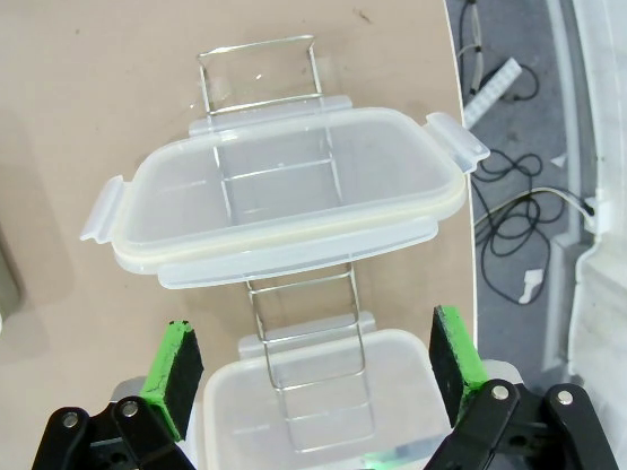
- Which is closer: the spot at pixel (358, 45), the spot at pixel (612, 207)?
- The spot at pixel (358, 45).
- Depth reading at the spot at pixel (35, 132)? No need to be exact.
- 291 millimetres.
- How far from the camera would you say the spot at pixel (25, 64) is? No need to be exact.
- 273 millimetres.
- Compute the depth of the spot at pixel (27, 116) in camera coordinates. No need to be exact.
- 286 millimetres.
- distance from camera to the spot at pixel (395, 307)? No need to be exact.
- 374 millimetres.
